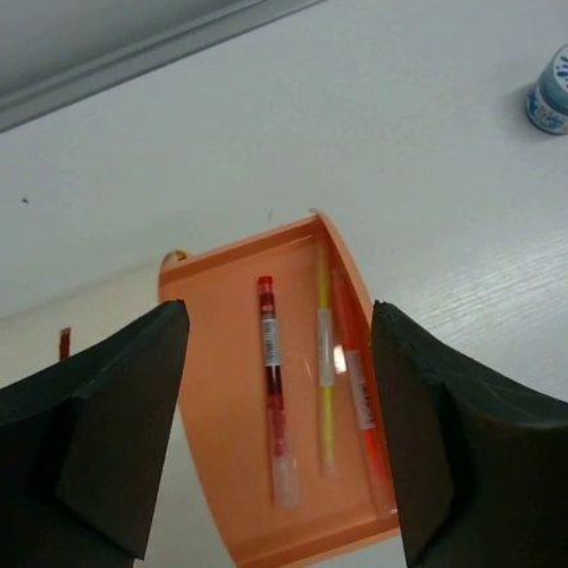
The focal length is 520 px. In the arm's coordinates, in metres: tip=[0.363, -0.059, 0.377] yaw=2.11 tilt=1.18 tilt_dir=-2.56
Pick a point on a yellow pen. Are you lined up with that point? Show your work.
Yellow pen: pixel (326, 388)
Where the gripper would land if lowered straight down: (314, 369)
Error right in the picture ≈ 0.007 m
Error up in the picture ≈ -0.011 m
Picture right, in the arm's axes = (cos(yaw), sin(yaw)) = (cos(2.11), sin(2.11)) = (-0.513, 0.858)
Picture up, in the arm's axes = (-sin(yaw), cos(yaw)) = (-0.858, -0.513)
Move = error right × picture right + error up × picture up = 0.007 × (-0.513, 0.858) + (-0.011) × (-0.858, -0.513) = (0.006, 0.012) m
Target = tip + move = (0.363, -0.059) + (0.006, 0.012) = (0.369, -0.047) m
Distance to move = √(0.006² + 0.012²) = 0.013 m
Lined up (within 0.02 m)? 0.013 < 0.02, so yes
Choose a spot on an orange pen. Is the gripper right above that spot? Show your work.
Orange pen: pixel (359, 397)
Where the gripper would land if lowered straight down: (314, 369)
Error right in the picture ≈ 0.027 m
Error up in the picture ≈ -0.017 m
Picture right, in the arm's axes = (cos(yaw), sin(yaw)) = (cos(2.11), sin(2.11)) = (-0.513, 0.858)
Picture up, in the arm's axes = (-sin(yaw), cos(yaw)) = (-0.858, -0.513)
Move = error right × picture right + error up × picture up = 0.027 × (-0.513, 0.858) + (-0.017) × (-0.858, -0.513) = (0.001, 0.032) m
Target = tip + move = (0.363, -0.059) + (0.001, 0.032) = (0.364, -0.027) m
Distance to move = √(0.001² + 0.032²) = 0.032 m
Lined up (within 0.02 m)? 0.032 ≥ 0.02, so no
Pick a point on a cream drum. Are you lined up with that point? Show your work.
Cream drum: pixel (28, 356)
Where the gripper would land if lowered straight down: (314, 369)
Error right in the picture ≈ -0.152 m
Error up in the picture ≈ 0.003 m
Picture right, in the arm's axes = (cos(yaw), sin(yaw)) = (cos(2.11), sin(2.11)) = (-0.513, 0.858)
Picture up, in the arm's axes = (-sin(yaw), cos(yaw)) = (-0.858, -0.513)
Move = error right × picture right + error up × picture up = -0.152 × (-0.513, 0.858) + 0.003 × (-0.858, -0.513) = (0.075, -0.132) m
Target = tip + move = (0.363, -0.059) + (0.075, -0.132) = (0.438, -0.191) m
Distance to move = √(0.075² + (-0.132)²) = 0.152 m
Lined up (within 0.02 m)? 0.152 ≥ 0.02, so no
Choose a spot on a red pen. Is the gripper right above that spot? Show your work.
Red pen: pixel (270, 356)
Where the gripper would land if lowered straight down: (314, 369)
Error right in the picture ≈ -0.027 m
Error up in the picture ≈ 0.008 m
Picture right, in the arm's axes = (cos(yaw), sin(yaw)) = (cos(2.11), sin(2.11)) = (-0.513, 0.858)
Picture up, in the arm's axes = (-sin(yaw), cos(yaw)) = (-0.858, -0.513)
Move = error right × picture right + error up × picture up = -0.027 × (-0.513, 0.858) + 0.008 × (-0.858, -0.513) = (0.007, -0.027) m
Target = tip + move = (0.363, -0.059) + (0.007, -0.027) = (0.370, -0.086) m
Distance to move = √(0.007² + (-0.027)²) = 0.028 m
Lined up (within 0.02 m)? 0.028 ≥ 0.02, so no
